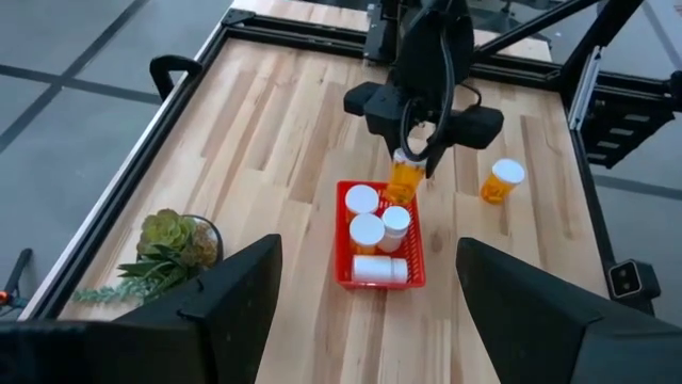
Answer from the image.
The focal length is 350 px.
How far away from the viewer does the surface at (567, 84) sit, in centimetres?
71.6
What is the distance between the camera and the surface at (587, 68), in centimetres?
66.3
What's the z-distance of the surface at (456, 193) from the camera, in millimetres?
570
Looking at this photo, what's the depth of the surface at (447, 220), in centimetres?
54.0
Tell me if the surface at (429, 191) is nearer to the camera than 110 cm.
Yes.
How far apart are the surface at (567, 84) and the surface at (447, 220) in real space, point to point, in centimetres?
44.6
